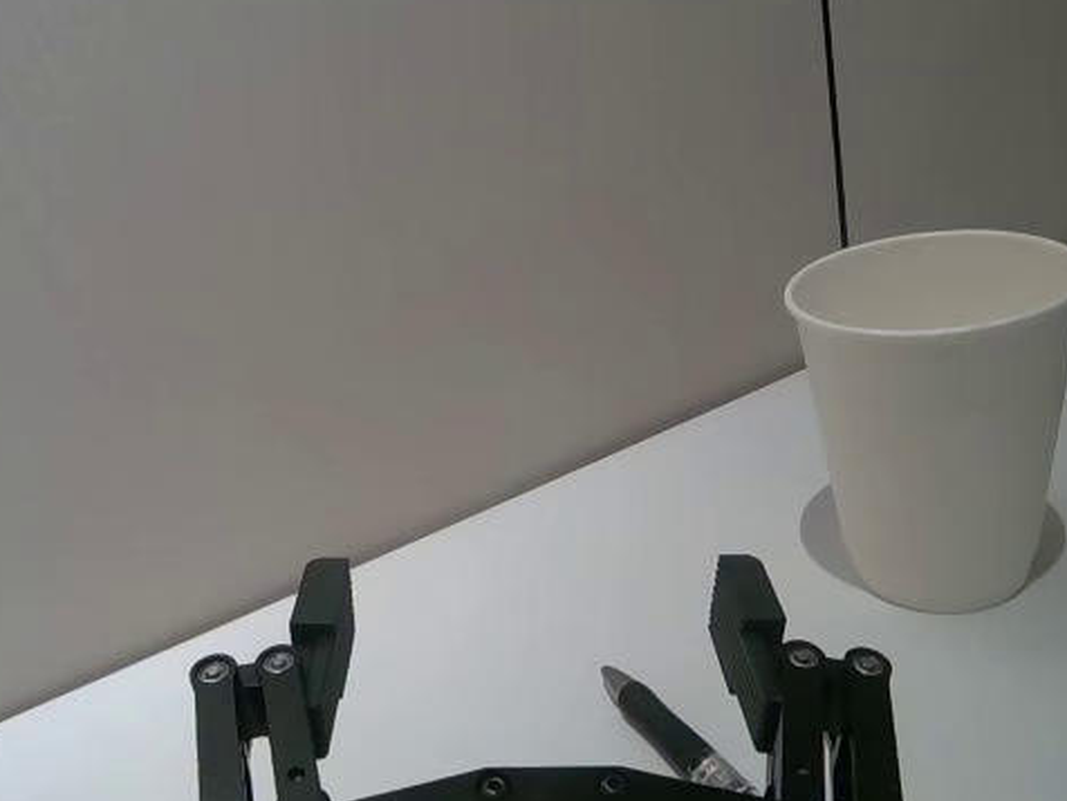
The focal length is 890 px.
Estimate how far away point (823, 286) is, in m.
0.317
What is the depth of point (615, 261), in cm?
42.9
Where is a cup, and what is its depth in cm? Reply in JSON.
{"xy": [935, 333], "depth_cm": 24.9}
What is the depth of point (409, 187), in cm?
37.8
